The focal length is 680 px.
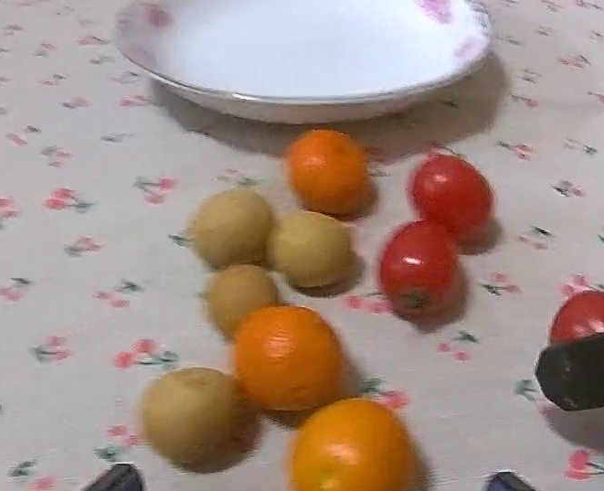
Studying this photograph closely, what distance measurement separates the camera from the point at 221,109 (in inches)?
11.21

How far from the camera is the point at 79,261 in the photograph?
24.8cm

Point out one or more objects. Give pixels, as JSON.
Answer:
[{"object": "tomato", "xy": [590, 316]}]

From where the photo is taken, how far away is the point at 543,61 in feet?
1.184

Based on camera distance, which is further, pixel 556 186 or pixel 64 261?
pixel 556 186

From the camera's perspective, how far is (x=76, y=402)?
0.671 ft

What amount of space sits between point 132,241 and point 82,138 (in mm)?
77

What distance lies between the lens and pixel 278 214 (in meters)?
0.266

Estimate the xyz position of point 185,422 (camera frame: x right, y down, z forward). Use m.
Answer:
(-0.032, 0.047, 0.178)

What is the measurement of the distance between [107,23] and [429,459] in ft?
1.074

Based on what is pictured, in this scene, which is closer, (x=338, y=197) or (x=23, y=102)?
(x=338, y=197)

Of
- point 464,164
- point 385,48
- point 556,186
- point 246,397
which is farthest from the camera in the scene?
point 385,48

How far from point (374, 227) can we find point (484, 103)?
10.8 centimetres

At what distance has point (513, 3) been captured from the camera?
0.418m

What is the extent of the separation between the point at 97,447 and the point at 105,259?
0.079 m

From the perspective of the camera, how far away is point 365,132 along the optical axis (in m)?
0.304

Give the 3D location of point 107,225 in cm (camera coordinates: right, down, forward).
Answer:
(-7.6, -0.9, 26.2)

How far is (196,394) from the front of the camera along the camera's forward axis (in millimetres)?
181
